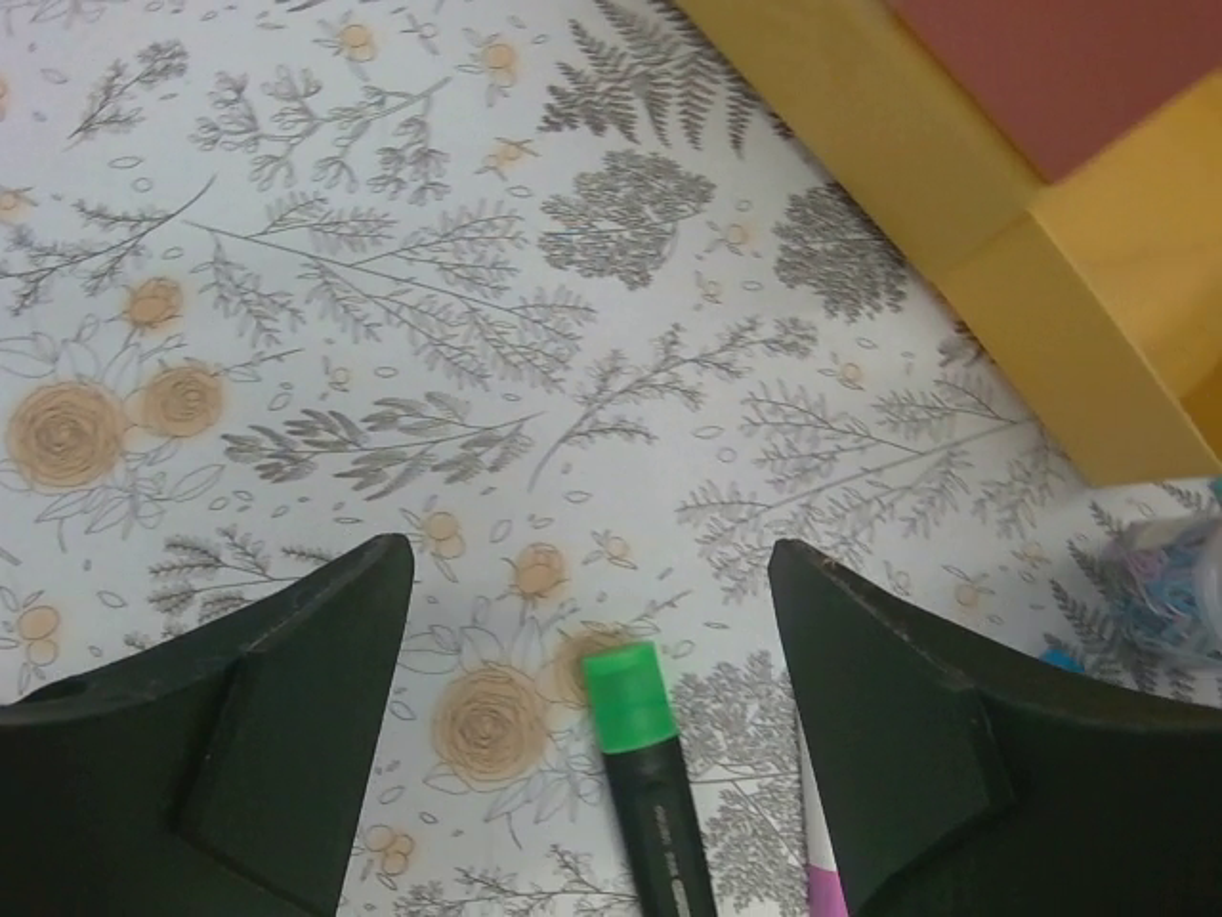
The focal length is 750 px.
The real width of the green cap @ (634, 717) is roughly 0.025 meters.
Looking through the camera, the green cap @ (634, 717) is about 0.250 meters away.
